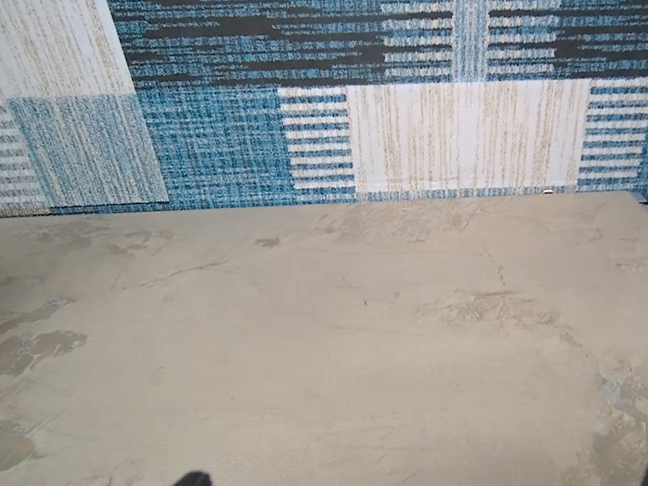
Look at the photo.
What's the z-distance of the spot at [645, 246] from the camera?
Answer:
Close to 13.3 inches.
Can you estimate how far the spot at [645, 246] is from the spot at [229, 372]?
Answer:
I get 13.7 inches.
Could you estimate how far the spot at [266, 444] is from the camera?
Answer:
Estimated at 10.0 inches.
